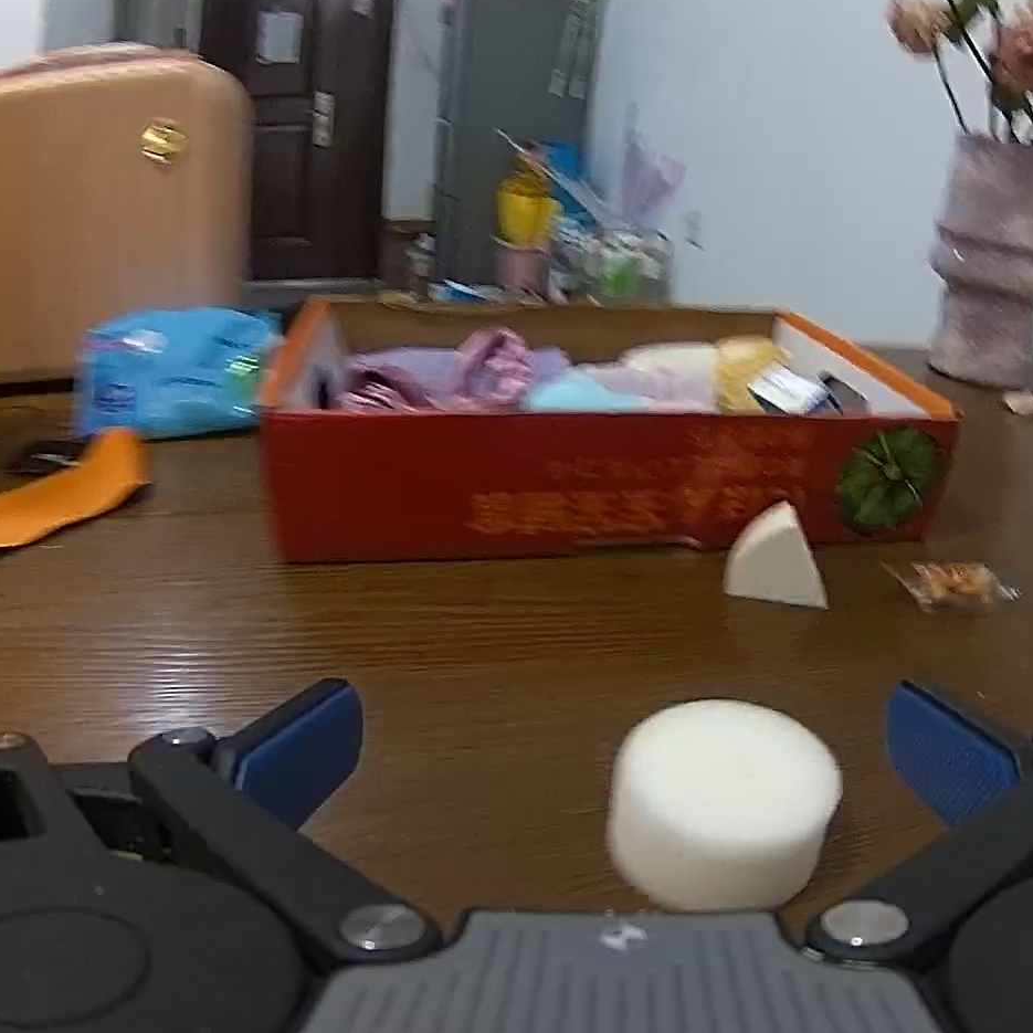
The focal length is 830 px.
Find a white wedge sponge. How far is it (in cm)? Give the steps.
Pixel: (776, 561)
Edges: (774, 602), (788, 501)
Apparent size = √((788 - 774)² + (602 - 501)²) = 102 px
True size ≈ 4.4 cm
Depth = focal length × true size / apparent size = 830 × 4.4 / 102 = 35.8 cm
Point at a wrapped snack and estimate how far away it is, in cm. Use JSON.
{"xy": [958, 583], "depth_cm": 35.8}
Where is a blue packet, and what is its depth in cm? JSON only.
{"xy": [174, 371], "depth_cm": 44.2}
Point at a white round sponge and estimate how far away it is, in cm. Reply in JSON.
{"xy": [726, 804], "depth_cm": 19.7}
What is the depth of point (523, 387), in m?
0.424
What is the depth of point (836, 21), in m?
1.338
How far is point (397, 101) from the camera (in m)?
4.280
